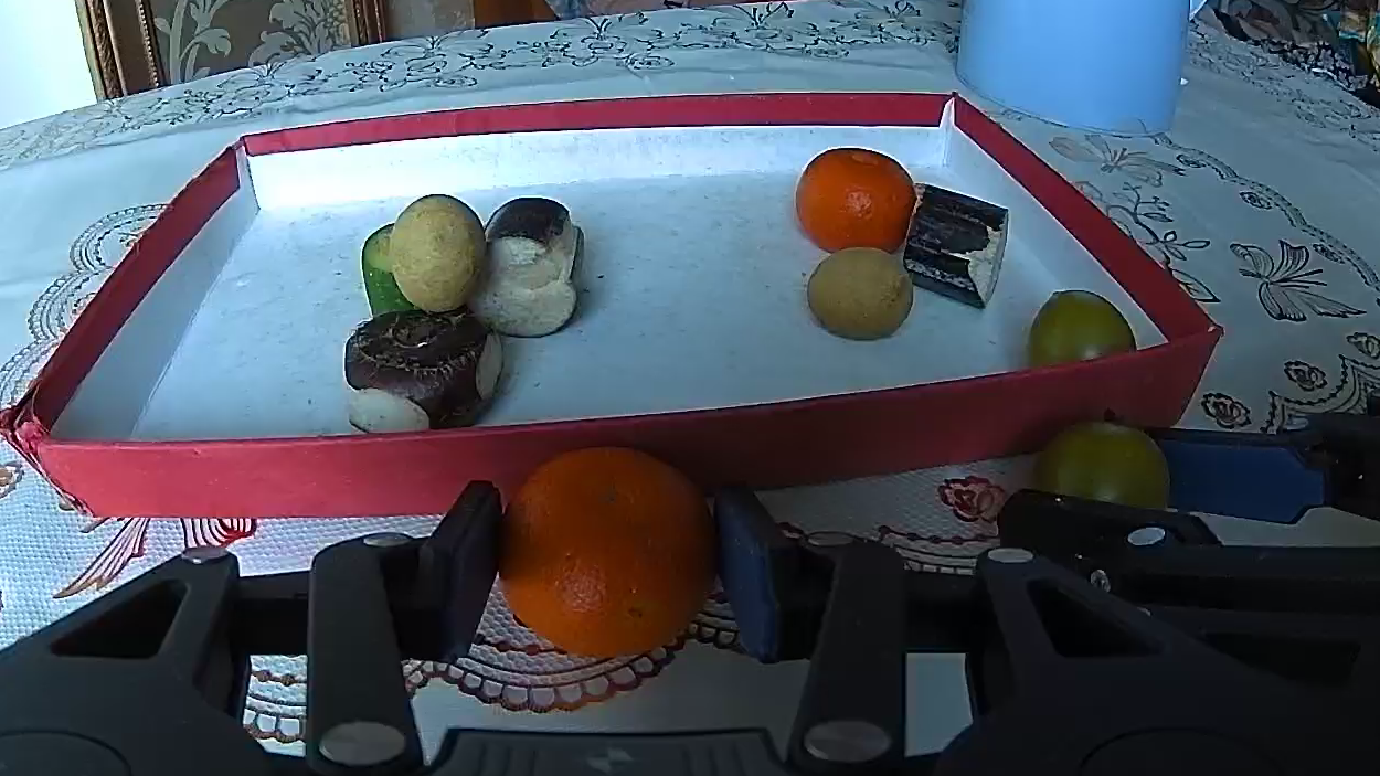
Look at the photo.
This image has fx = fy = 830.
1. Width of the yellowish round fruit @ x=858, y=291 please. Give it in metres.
It's about 0.031 metres across.
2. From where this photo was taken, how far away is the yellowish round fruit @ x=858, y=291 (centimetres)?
It's 23.1 centimetres away.
